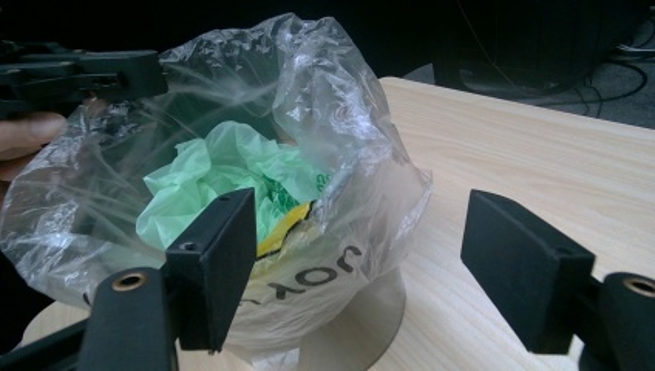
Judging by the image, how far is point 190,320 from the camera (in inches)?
2.63

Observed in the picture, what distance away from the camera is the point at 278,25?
23.1cm

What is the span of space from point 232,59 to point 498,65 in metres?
1.509

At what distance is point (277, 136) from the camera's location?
25.1 centimetres

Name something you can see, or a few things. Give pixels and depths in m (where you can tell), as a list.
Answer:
- round tan container (363,325): 0.241 m
- clear plastic bag (339,101)
- crumpled green bag (224,167): 0.235 m

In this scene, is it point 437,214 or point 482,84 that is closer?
point 437,214

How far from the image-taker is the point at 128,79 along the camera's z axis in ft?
0.626

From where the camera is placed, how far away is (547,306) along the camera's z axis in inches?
2.43

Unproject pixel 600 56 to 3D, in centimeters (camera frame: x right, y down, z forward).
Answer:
(111.5, -52.6, 136.1)

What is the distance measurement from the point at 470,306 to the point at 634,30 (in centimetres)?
187.6

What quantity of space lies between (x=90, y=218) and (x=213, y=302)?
0.581ft

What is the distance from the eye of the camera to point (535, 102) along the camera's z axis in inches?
55.38

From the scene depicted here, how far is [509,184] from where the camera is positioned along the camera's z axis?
31.5 cm

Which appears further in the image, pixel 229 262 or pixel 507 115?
pixel 507 115

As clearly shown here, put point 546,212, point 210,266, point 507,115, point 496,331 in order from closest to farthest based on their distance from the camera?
point 210,266 → point 496,331 → point 546,212 → point 507,115

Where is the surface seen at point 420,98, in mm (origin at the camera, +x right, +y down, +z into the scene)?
(134, -125, 479)

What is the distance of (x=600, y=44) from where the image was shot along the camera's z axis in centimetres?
130.9

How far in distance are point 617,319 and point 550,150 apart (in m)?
0.333
